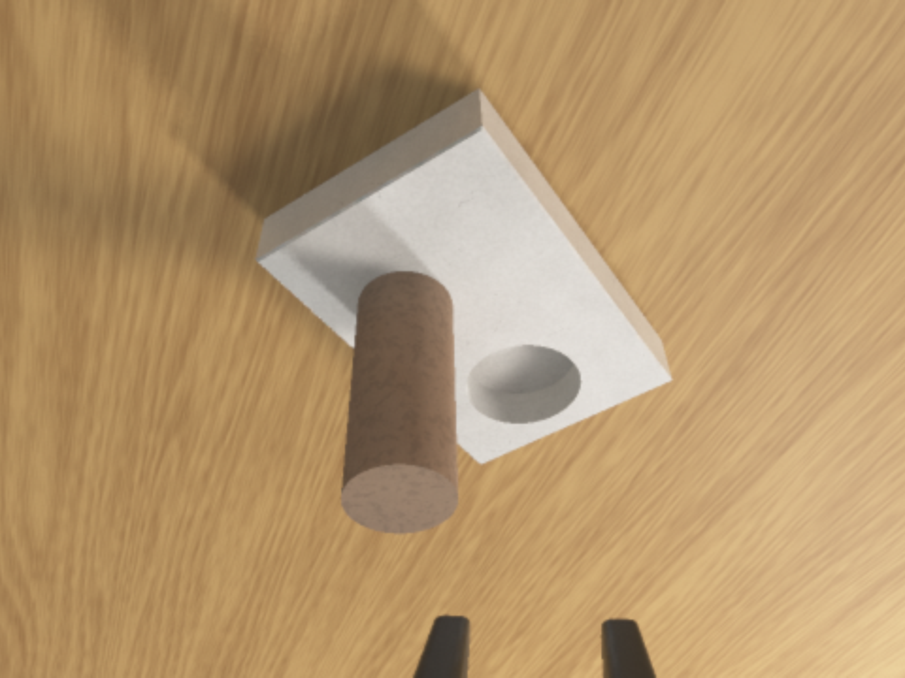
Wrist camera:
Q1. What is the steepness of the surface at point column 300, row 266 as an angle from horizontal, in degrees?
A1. 0°

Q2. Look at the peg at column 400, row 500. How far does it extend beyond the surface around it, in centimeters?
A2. 4.8 cm

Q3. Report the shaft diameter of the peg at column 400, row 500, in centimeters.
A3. 2.0 cm

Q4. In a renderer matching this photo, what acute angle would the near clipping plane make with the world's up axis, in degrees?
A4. 46°

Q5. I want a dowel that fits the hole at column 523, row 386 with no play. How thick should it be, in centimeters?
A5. 2.6 cm

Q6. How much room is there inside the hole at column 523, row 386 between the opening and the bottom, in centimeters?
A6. 1.0 cm

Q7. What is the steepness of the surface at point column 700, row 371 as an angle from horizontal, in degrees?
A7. 0°

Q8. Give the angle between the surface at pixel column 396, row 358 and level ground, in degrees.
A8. 90°

